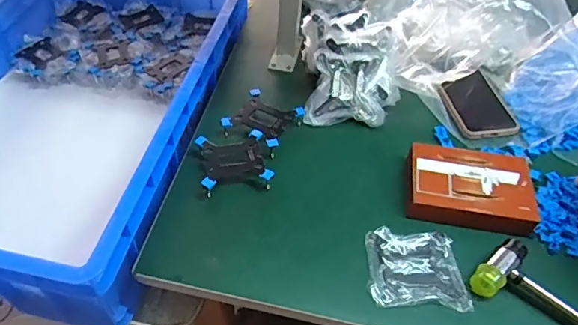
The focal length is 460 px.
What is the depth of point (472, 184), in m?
0.543
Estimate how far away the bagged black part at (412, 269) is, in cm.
50.6
